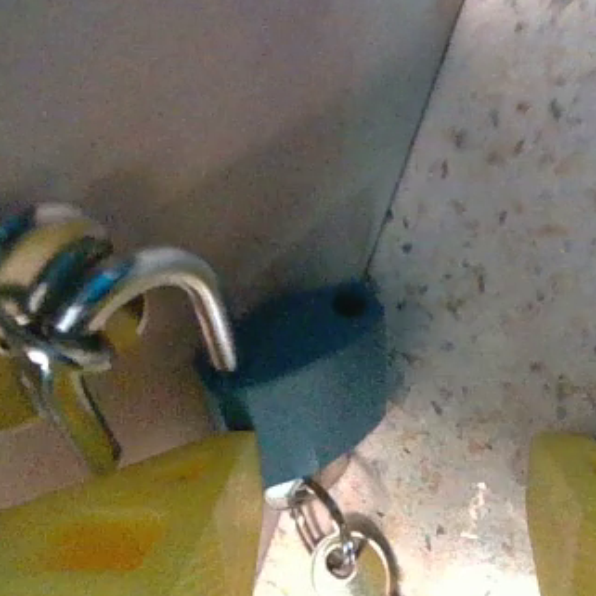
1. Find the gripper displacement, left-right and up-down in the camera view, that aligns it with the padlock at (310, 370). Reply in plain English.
Approximately 1.1 cm left and 1.2 cm up.
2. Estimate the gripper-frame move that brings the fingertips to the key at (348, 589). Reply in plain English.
0.7 cm left, 3.6 cm down and 0.9 cm forward, relative to the hand.
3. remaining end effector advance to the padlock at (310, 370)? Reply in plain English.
Estimated 0.5 cm.
